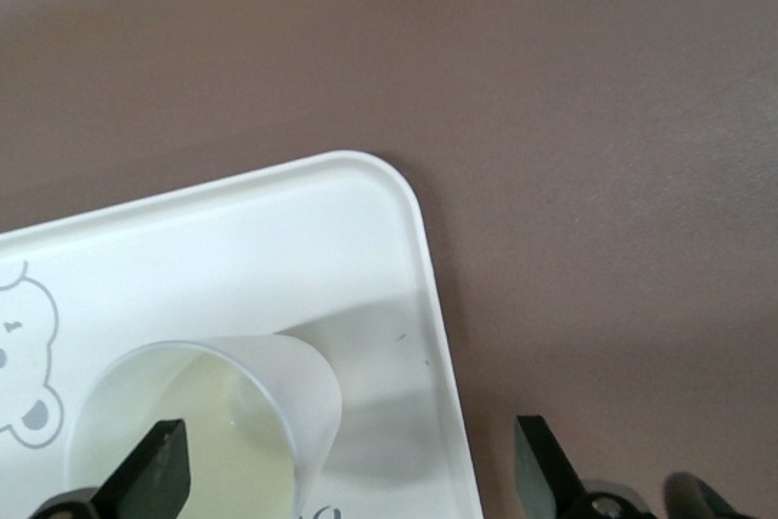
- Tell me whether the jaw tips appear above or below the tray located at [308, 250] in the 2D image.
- In the 2D image, the jaw tips are below the tray located at [308, 250].
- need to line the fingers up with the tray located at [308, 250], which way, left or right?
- Left for the tray located at [308, 250].
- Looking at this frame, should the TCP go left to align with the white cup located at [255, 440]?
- Yes.
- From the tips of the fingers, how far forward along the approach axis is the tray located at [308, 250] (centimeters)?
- 8.5 centimeters.
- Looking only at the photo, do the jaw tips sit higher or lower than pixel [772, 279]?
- In the photo, the jaw tips appear lower than pixel [772, 279].
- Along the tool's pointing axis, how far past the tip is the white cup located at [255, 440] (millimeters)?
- Something like 69 millimeters.
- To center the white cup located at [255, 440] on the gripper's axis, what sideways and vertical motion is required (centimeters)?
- The gripper should go 4.5 centimeters left and 4.1 centimeters down.
